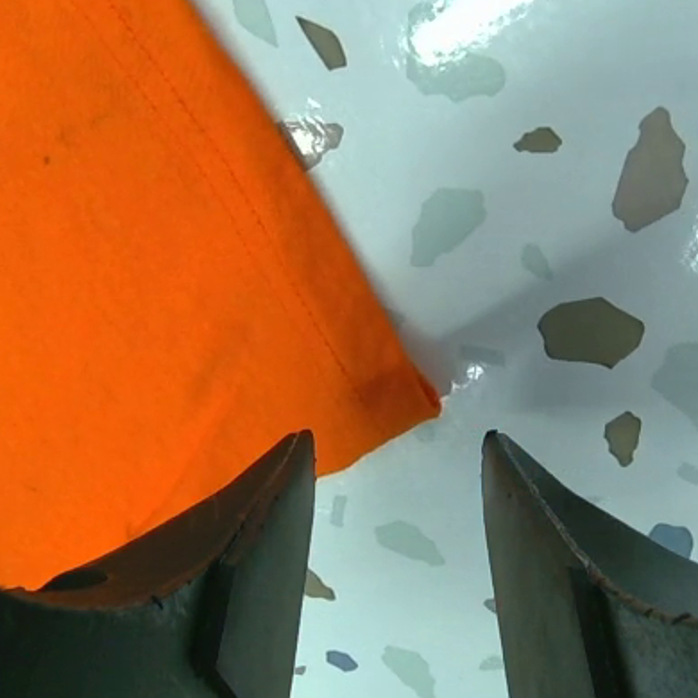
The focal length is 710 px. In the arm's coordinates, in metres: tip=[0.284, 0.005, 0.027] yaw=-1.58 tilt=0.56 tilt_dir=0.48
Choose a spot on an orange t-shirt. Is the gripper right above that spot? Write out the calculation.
Orange t-shirt: at (92, 289)
Where the gripper would land: (420, 410)
Error right in the picture ~ -0.084 m
Error up in the picture ~ 0.023 m
Picture right, in the arm's axes = (cos(yaw), sin(yaw)) = (cos(-1.58), sin(-1.58)) = (-0.009, -1.000)
Picture up, in the arm's axes = (-sin(yaw), cos(yaw)) = (1.000, -0.009)
Move = error right * picture right + error up * picture up = -0.084 * (-0.009, -1.000) + 0.023 * (1.000, -0.009) = (0.024, 0.084) m
Target = tip + move = (0.284, 0.005) + (0.024, 0.084) = (0.308, 0.089) m
Distance to move = sqrt(0.024**2 + 0.084**2) = 0.087 m
Lined up (within 0.02 m)? 0.087 >= 0.02, so no
